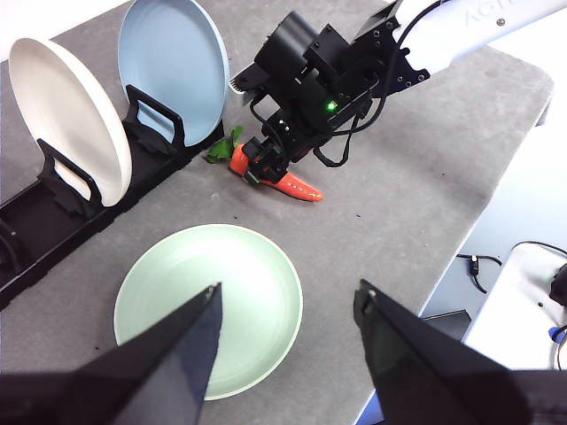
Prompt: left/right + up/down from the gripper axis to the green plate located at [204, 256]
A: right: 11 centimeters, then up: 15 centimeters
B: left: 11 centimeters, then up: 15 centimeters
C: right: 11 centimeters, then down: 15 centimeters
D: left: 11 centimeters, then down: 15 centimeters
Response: D

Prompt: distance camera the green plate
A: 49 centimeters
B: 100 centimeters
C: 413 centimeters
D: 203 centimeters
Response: A

